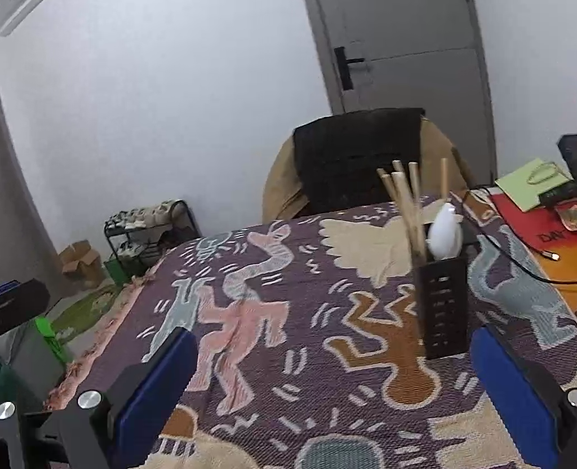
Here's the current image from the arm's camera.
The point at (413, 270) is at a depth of 317 millimetres.
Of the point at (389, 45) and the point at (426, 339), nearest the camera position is the point at (426, 339).
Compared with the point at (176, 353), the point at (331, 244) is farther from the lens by 504 millimetres.
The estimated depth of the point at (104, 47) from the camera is 1763 millimetres.
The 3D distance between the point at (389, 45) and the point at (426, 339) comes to 1684 millimetres.
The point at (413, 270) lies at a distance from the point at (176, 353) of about 266 millimetres.
